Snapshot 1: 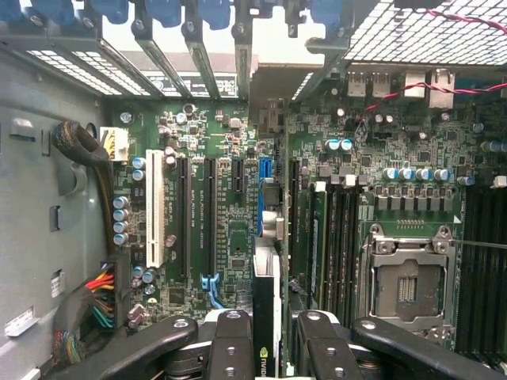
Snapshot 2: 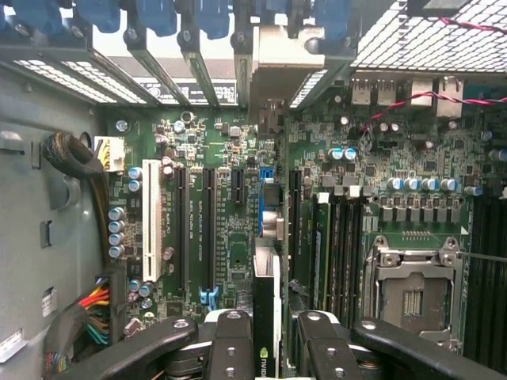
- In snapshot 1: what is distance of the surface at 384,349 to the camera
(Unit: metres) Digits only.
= 0.09
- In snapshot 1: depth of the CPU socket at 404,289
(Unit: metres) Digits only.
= 0.25
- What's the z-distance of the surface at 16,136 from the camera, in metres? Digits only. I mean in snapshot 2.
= 0.15
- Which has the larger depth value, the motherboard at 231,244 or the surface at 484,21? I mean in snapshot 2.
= motherboard at 231,244
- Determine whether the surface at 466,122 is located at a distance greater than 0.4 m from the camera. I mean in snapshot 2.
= Nope.
